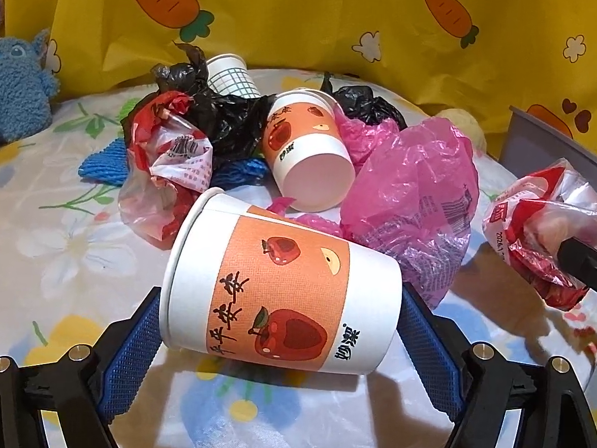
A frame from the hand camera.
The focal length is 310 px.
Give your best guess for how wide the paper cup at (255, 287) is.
5.2 cm
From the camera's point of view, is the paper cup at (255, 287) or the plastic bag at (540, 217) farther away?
the plastic bag
